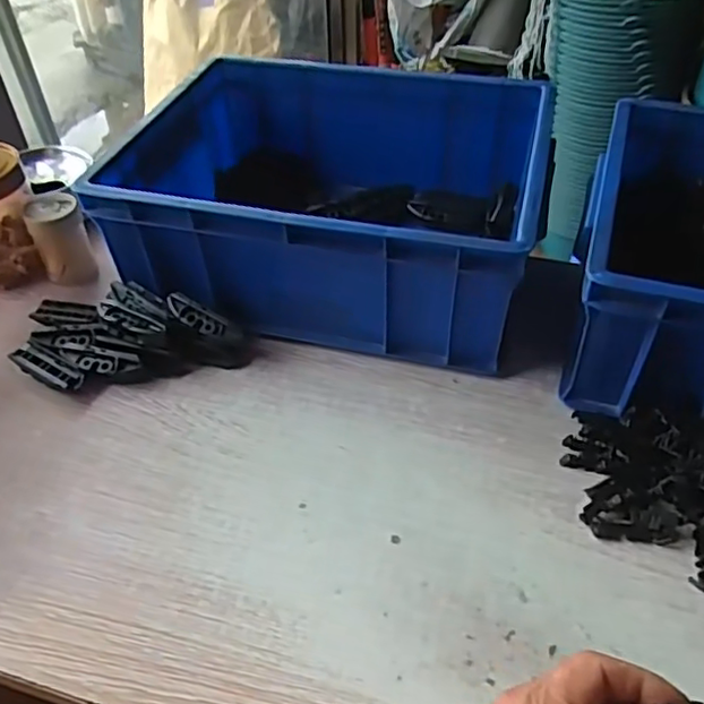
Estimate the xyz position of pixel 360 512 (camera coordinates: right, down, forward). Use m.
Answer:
(0.006, 0.106, 0.433)

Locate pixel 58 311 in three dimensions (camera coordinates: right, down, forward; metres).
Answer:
(-0.249, -0.034, 0.557)

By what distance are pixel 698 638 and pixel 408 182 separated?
0.477m

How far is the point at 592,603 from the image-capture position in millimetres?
385

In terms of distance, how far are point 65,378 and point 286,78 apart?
1.165 ft

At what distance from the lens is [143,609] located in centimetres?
38.8

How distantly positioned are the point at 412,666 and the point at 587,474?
0.572 ft

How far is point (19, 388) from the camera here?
0.526m

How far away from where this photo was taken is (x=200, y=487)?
0.448 m

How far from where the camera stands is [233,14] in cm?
182.9

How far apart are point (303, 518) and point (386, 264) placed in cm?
18.1

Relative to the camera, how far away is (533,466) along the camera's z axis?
1.486 ft

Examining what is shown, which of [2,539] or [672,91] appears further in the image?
[672,91]

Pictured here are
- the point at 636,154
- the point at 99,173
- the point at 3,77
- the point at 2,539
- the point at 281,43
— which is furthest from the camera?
the point at 281,43

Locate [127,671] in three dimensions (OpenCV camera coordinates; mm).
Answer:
(-125, 178, 365)

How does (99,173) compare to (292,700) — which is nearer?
(292,700)

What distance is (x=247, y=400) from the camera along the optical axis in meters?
0.505

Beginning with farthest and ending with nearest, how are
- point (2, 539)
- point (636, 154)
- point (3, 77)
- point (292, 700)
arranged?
point (3, 77), point (636, 154), point (2, 539), point (292, 700)

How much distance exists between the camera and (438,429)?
0.479m

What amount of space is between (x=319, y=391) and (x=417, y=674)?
0.713 ft

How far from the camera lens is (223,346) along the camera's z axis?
52.2 cm

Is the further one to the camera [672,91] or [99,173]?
[672,91]

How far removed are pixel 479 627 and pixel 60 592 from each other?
250mm
